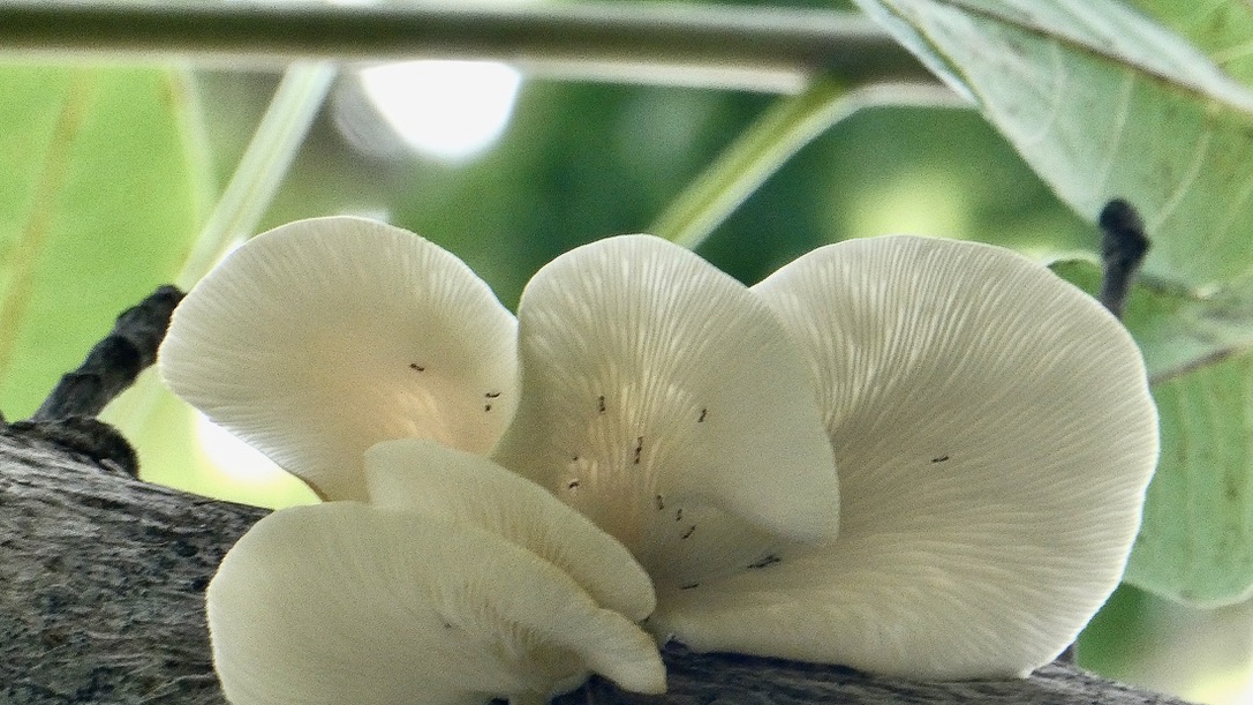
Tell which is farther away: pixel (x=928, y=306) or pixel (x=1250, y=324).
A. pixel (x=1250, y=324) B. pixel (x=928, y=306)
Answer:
A. pixel (x=1250, y=324)
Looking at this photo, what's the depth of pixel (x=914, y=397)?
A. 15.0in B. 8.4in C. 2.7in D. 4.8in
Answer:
B. 8.4in
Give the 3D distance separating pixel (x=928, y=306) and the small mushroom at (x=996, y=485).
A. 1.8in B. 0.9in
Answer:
B. 0.9in
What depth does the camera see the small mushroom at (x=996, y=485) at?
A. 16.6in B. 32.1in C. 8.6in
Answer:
C. 8.6in
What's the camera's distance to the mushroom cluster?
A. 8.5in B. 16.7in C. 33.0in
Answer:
A. 8.5in
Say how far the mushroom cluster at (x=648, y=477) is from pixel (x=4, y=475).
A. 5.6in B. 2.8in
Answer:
B. 2.8in
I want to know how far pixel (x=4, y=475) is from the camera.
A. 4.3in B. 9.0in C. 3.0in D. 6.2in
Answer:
B. 9.0in
